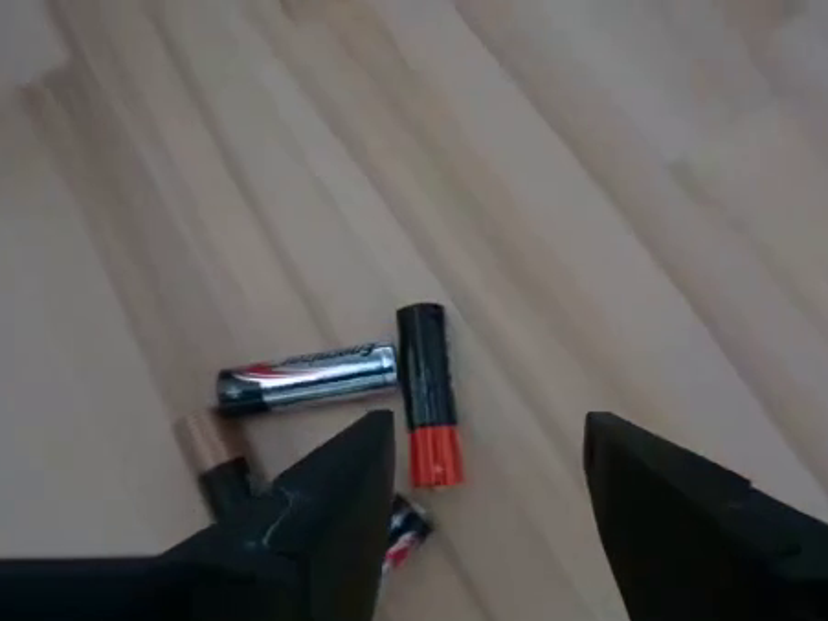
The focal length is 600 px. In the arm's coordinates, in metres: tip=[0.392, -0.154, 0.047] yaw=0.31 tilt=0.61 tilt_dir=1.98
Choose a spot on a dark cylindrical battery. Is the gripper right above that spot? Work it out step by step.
Dark cylindrical battery: pixel (432, 416)
Where the gripper would land: (484, 452)
Offset right in the picture ≈ -0.013 m
Offset up in the picture ≈ 0.008 m
Picture right, in the arm's axes = (cos(yaw), sin(yaw)) = (cos(0.31), sin(0.31)) = (0.952, 0.305)
Picture up, in the arm's axes = (-sin(yaw), cos(yaw)) = (-0.305, 0.952)
Move = offset right * picture right + offset up * picture up = -0.013 * (0.952, 0.305) + 0.008 * (-0.305, 0.952) = (-0.015, 0.004) m
Target = tip + move = (0.392, -0.154) + (-0.015, 0.004) = (0.377, -0.150) m
Length of the move = sqrt((-0.015)^2 + 0.004^2) = 0.016 m
Lined up (within 0.02 m)? 0.016 < 0.02, so yes
